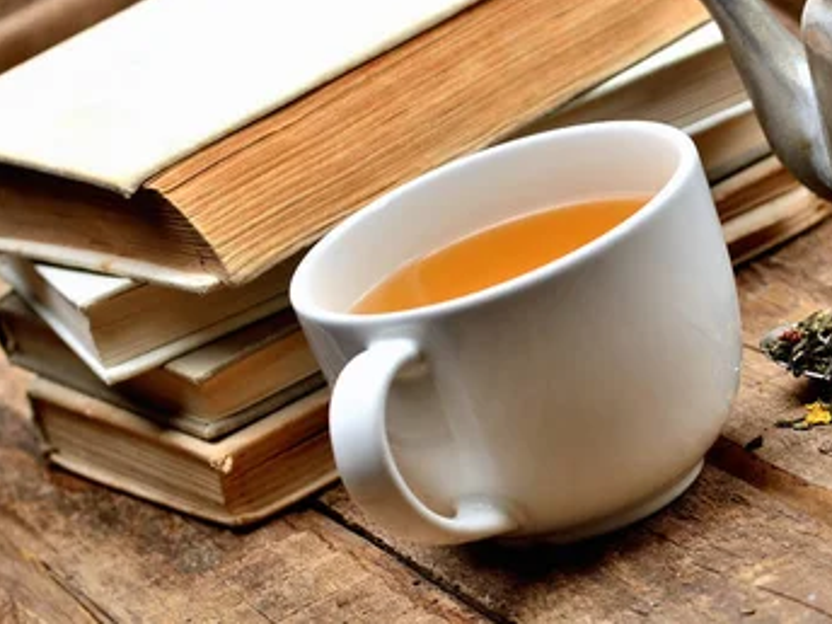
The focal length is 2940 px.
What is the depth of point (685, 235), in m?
0.744
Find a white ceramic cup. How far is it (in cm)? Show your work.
Location: (533, 344)
Edge pixels: (339, 470), (717, 223)
Apparent span = √((717 − 339)² + (470 − 223)²) = 452 px
Physical span ≈ 11.3 cm
Depth = focal length × physical span ÷ apparent span = 2940 × 11.3 ÷ 452 = 73.5 cm
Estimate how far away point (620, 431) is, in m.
0.740
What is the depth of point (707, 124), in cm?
90.7
